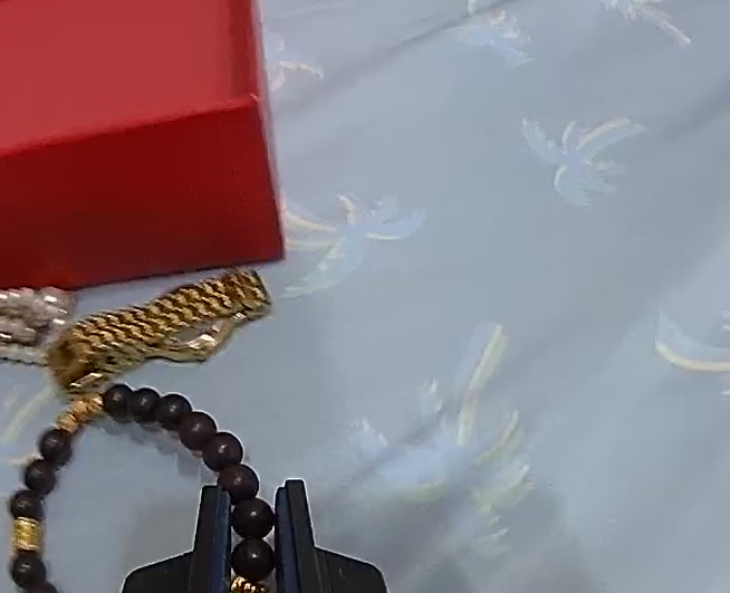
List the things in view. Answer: Red box, beaded bracelet, gold-coloured band, silvery beaded item, patterned cloth, black gripper jaws
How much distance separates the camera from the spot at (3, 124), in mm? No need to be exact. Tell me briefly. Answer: Somewhere near 237mm.
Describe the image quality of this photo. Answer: Slightly soft and grainy
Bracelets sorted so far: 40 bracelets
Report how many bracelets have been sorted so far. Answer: 40 bracelets have been sorted so far.
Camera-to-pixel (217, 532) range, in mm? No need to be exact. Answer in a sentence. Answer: That's 101mm.
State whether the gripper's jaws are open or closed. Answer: Partly open, around some beads
